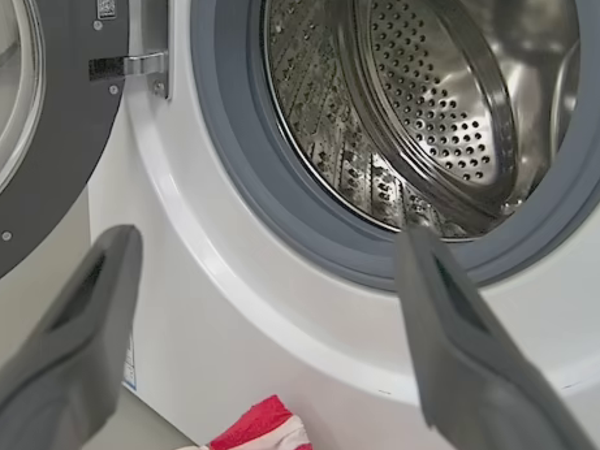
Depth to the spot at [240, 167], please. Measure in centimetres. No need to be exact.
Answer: Depth: 54 cm.
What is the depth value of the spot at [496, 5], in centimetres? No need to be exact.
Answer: Estimated at 73 cm.
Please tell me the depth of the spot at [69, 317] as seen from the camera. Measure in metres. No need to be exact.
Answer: Roughly 0.09 m.
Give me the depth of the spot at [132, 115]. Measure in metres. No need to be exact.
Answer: Estimated at 0.58 m.
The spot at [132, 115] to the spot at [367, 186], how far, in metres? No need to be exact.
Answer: I'd say 0.33 m.
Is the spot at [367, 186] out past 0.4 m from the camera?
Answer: Yep
